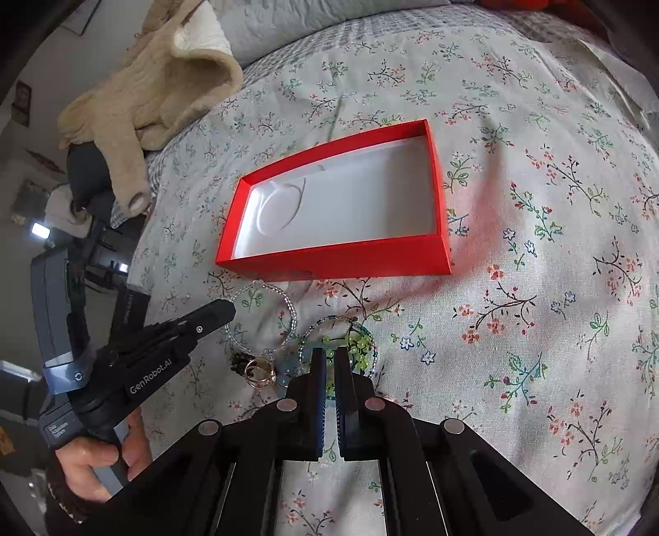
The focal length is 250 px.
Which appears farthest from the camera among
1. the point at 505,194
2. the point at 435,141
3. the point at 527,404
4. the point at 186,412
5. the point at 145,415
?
the point at 145,415

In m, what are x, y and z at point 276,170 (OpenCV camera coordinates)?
(-0.048, -0.106, 0.205)

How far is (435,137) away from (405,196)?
0.105m

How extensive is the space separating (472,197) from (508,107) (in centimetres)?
13.6

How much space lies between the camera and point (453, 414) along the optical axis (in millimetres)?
133

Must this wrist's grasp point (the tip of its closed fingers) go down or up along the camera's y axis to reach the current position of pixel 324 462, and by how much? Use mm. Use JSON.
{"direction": "down", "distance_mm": 89}

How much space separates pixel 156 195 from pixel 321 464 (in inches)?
33.97

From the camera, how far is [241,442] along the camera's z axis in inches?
2.48

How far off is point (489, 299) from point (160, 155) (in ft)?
2.905

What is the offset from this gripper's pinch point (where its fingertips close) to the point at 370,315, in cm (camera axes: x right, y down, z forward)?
(2.6, -1.9, 4.1)

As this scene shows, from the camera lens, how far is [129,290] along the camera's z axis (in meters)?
0.335

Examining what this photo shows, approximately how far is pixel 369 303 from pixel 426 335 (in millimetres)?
47

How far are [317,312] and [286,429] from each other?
5.05 inches

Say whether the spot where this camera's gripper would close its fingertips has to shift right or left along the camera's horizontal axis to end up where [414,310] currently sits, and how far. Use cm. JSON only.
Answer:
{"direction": "right", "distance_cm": 5.2}

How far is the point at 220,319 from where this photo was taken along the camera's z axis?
18.3 cm

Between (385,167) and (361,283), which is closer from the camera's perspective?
(385,167)

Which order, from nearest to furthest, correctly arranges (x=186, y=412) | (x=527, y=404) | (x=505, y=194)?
(x=527, y=404) < (x=505, y=194) < (x=186, y=412)

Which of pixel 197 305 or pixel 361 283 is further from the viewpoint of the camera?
pixel 197 305

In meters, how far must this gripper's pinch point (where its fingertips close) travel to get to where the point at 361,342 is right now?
0.044

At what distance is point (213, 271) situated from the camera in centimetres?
27.9

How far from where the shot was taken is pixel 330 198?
0.593 feet

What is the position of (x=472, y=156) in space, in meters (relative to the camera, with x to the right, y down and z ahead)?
(0.120, -0.113, 0.169)

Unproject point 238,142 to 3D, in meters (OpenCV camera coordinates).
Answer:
(-0.170, -0.272, 0.389)

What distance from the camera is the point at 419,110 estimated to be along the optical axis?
0.686 ft

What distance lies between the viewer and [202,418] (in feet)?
0.751

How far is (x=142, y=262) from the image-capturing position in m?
0.417

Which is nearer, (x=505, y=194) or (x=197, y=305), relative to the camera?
(x=505, y=194)
